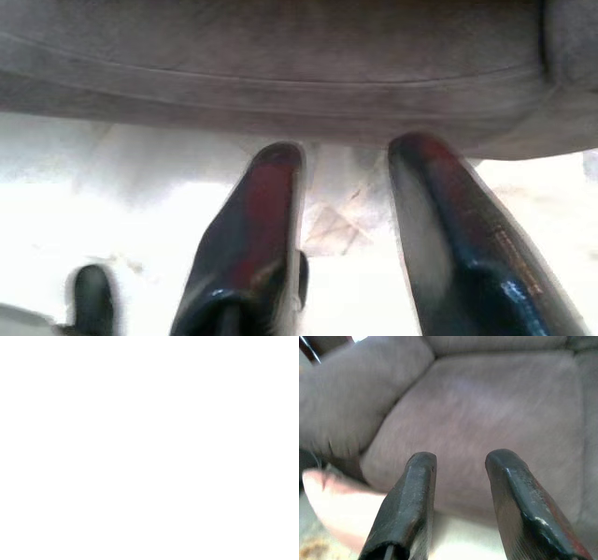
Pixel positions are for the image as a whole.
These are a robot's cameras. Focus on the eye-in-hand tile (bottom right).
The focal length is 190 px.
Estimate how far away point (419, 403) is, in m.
0.519
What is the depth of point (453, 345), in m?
0.676
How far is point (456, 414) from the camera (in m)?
0.452
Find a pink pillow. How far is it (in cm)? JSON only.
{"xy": [341, 499], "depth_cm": 56.0}
